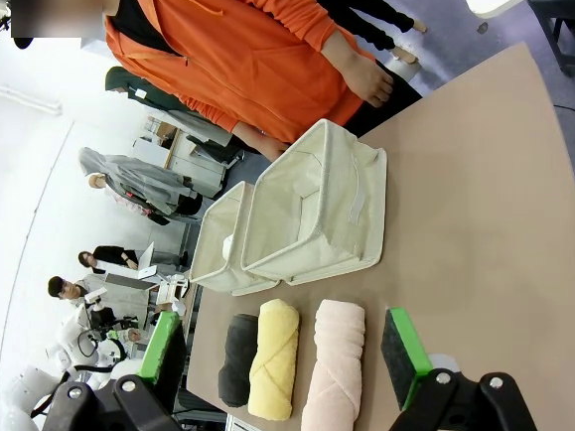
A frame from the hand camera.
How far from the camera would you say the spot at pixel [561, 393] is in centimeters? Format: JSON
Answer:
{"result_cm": 24.4}
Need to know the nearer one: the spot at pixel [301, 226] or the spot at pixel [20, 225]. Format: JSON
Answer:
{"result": "spot at pixel [301, 226]"}
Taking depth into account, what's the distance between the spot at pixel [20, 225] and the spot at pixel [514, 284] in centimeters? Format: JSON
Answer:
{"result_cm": 523.1}
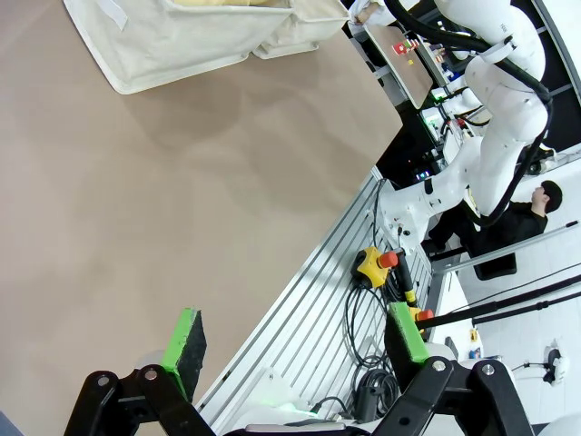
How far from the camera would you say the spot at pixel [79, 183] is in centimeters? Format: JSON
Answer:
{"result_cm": 28.1}
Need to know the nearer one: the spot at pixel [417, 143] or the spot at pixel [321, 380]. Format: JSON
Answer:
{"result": "spot at pixel [321, 380]"}
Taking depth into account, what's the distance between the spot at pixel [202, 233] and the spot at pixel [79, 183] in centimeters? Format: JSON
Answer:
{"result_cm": 15.1}
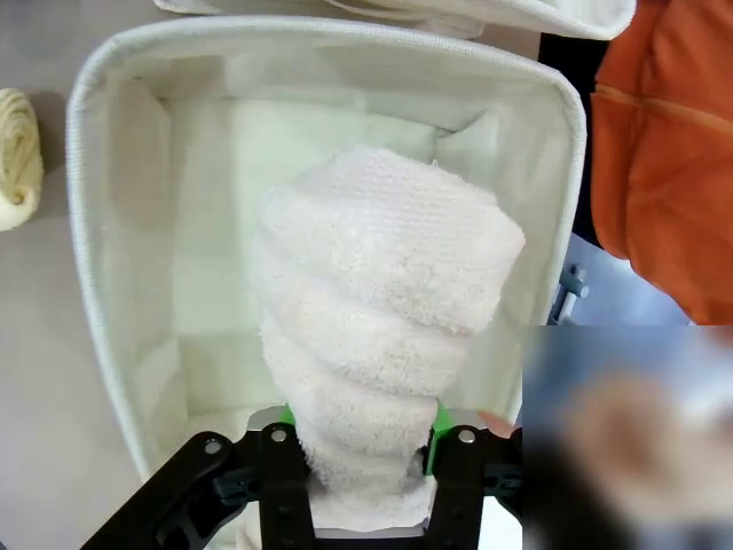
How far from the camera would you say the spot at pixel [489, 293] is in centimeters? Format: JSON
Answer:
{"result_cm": 9.9}
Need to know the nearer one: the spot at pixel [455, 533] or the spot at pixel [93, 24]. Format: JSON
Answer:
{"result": "spot at pixel [455, 533]"}
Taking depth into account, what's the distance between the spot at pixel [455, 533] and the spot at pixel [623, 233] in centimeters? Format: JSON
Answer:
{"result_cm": 43.8}
